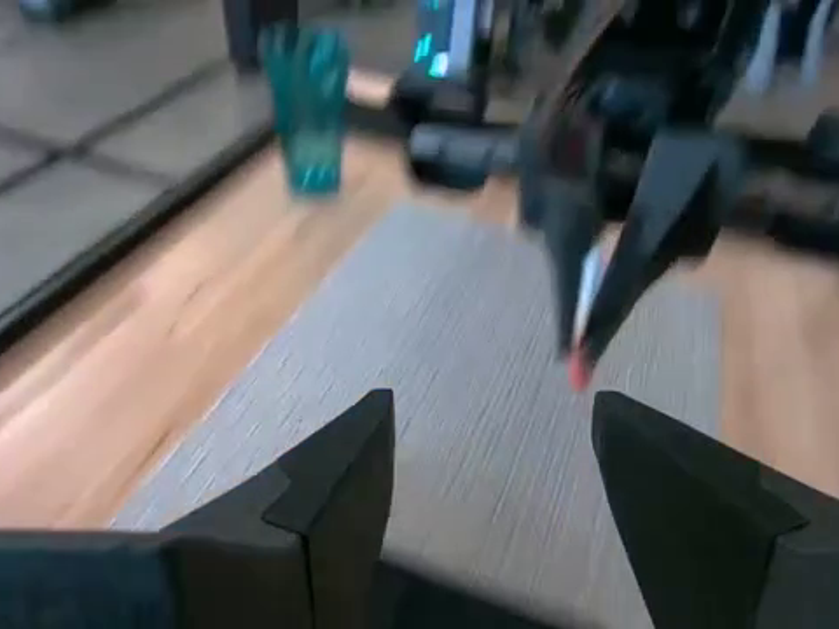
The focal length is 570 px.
The along-axis distance from the fingertips to the grey placemat at (x=425, y=320) works out to 38.0 cm.
Lining my fingers up with the grey placemat at (x=425, y=320) takes a sideways move of 2.7 cm to the left.
